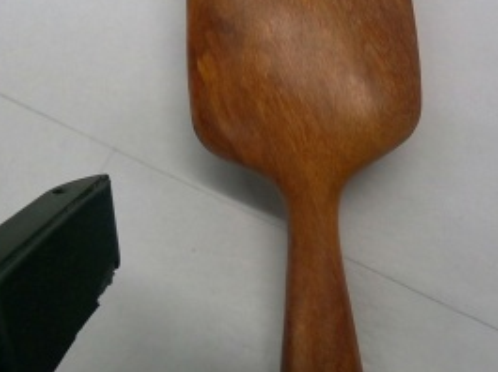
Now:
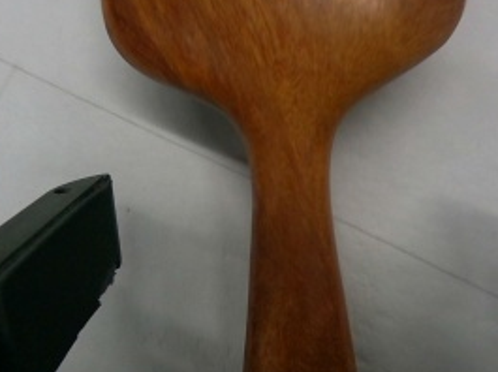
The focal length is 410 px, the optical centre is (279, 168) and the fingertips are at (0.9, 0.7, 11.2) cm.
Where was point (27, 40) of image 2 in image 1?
[124, 131]
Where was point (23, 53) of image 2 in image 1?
[120, 140]
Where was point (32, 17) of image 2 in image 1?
[128, 116]
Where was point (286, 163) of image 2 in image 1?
[311, 212]
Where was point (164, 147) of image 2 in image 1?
[220, 205]
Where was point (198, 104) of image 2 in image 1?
[253, 177]
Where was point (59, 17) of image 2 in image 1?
[147, 116]
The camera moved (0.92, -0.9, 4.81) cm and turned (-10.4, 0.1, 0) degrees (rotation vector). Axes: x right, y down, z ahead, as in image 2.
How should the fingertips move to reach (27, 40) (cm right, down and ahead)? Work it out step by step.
Match in image 1: (124, 131)
Lens distortion: small
Corrected for the turn = (124, 131) rotated by (10.4, -0.1, 0) degrees = (118, 54)
Shift in x = 118 - 27 = 91 px
Pixels from centre = 118 - 279 = -161 px
Depth = (focal length * move right - pixels from centre * move ahead) / shift = (410 * 0.92 - (-161) * 4.81) / 91 = (377.2 - (-774.41)) / 91 = 1151.61 / 91 = 12.7 cm
Right of the camera = (x - centre x) * depth / focal length = (27 - 279) * 12.7 / 410 = -7.8 cm
Down from the camera = (y - centre y) * depth / focal length = (40 - 168) * 12.7 / 410 = -4.0 cm
From the fingertips = (right, down, depth) - fingertips = (-7.8, -4.0, 12.7) - (0.9, 0.7, 11.2) = (-8.7, -4.7, 1.5) cm
Would closing now pinch that exact spot? no
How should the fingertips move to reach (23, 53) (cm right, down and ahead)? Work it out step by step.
Match in image 1: (120, 140)
Lens distortion: small
Corrected for the turn = (120, 140) rotated by (10.4, -0.1, 0) degrees = (114, 63)
Shift in x = 114 - 23 = 91 px
Pixels from centre = 114 - 279 = -165 px
Depth = (focal length * move right - pixels from centre * move ahead) / shift = (410 * 0.92 - (-165) * 4.81) / 91 = (377.2 - (-793.65)) / 91 = 1170.85 / 91 = 12.9 cm
Right of the camera = (x - centre x) * depth / focal length = (23 - 279) * 12.9 / 410 = -8.1 cm
Down from the camera = (y - centre y) * depth / focal length = (53 - 168) * 12.9 / 410 = -3.6 cm
From the fingertips = (right, down, depth) - fingertips = (-8.1, -3.6, 12.9) - (0.9, 0.7, 11.2) = (-9.0, -4.3, 1.7) cm
Would closing now pinch that exact spot? no
